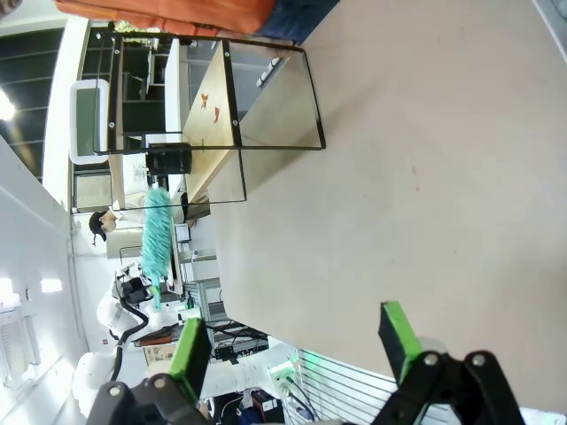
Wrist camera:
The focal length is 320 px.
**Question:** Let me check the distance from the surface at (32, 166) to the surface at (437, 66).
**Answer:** 5.80 metres.

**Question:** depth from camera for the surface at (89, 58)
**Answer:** 4.48 metres.

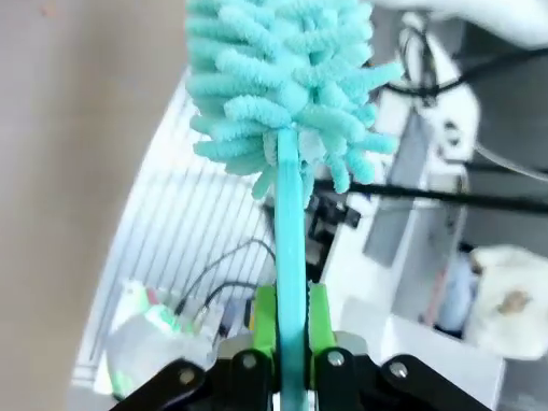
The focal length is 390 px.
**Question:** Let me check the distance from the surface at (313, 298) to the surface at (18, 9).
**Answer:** 0.53 metres.

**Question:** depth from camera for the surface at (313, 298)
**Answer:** 0.13 metres.

